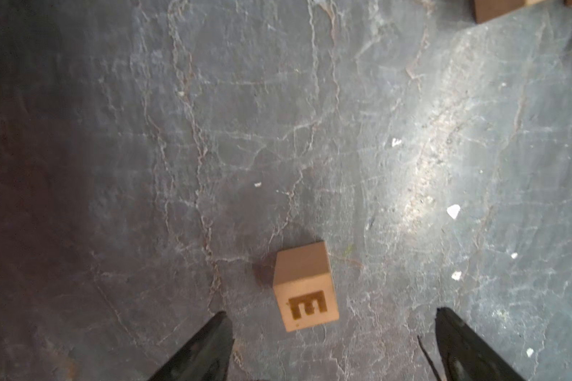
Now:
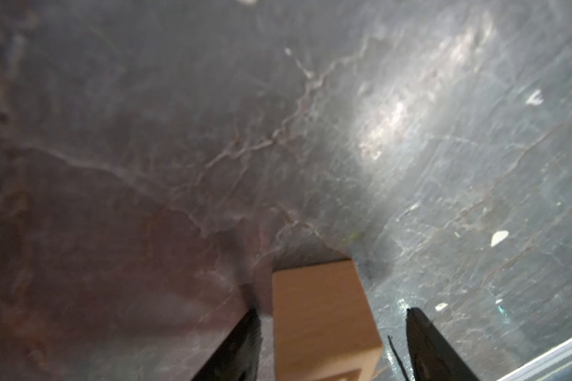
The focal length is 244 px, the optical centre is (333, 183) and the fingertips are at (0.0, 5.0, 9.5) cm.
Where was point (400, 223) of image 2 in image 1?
[372, 231]
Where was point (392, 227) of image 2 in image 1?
[369, 234]
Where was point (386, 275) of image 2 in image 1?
[388, 264]
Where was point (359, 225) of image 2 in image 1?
[348, 241]
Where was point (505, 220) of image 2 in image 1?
[445, 199]
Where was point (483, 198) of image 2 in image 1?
[414, 195]
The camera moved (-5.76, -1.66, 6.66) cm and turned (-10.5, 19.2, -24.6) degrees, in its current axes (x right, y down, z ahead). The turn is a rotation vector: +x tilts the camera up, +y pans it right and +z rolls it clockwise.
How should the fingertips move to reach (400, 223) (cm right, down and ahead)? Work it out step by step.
Same point in image 1: (372, 231)
Lens distortion: small
Corrected for the turn = (372, 231) rotated by (10.5, -19.2, 24.6) degrees = (278, 181)
Disparity in x = 278 − 400 = -122 px
Pixels from centre = 278 − 333 = -55 px
Depth = (focal length × move right − pixels from centre × move ahead) ÷ disparity = (244 × (-5.76) − (-55) × 6.66) ÷ (-122) = (-1405.44 − (-366.3)) ÷ (-122) = -1039.14 ÷ (-122) = 8.5 cm
Right of the camera = (x − centre x) × depth ÷ focal length = (400 − 333) × 8.5 ÷ 244 = 2.3 cm
Down from the camera = (y − centre y) × depth ÷ focal length = (223 − 183) × 8.5 ÷ 244 = 1.4 cm
From the fingertips = (right, down, depth) − fingertips = (2.3, 1.4, 8.5) − (0.0, 5.0, 9.5) = (2.3, -3.6, -1.0) cm
Would the fingertips close on that exact spot? no
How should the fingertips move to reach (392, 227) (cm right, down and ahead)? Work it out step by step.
Same point in image 1: (369, 234)
Lens distortion: small
Corrected for the turn = (369, 234) rotated by (10.5, -19.2, 24.6) degrees = (274, 183)
Disparity in x = 274 − 392 = -118 px
Pixels from centre = 274 − 333 = -59 px
Depth = (focal length × move right − pixels from centre × move ahead) ÷ disparity = (244 × (-5.76) − (-59) × 6.66) ÷ (-118) = (-1405.44 − (-392.94)) ÷ (-118) = -1012.5 ÷ (-118) = 8.6 cm
Right of the camera ≈ 2.1 cm
Down from the camera ≈ 1.4 cm
From the fingertips = (right, down, depth) − fingertips = (2.1, 1.4, 8.6) − (0.0, 5.0, 9.5) = (2.1, -3.6, -0.9) cm
Would the fingertips close on that exact spot? no
